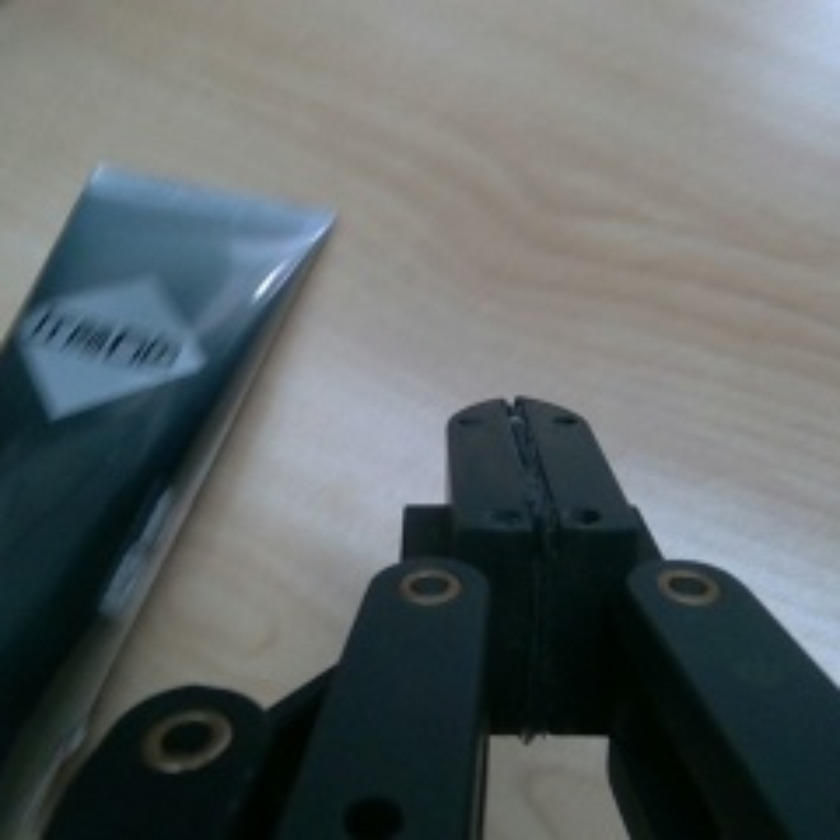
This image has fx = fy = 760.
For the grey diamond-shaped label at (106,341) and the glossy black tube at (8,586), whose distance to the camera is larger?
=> That's the grey diamond-shaped label.
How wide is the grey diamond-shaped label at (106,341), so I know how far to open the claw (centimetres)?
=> It measures about 3.0 centimetres.
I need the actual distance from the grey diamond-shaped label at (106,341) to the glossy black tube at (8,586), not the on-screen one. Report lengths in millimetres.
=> They're about 51 millimetres apart.
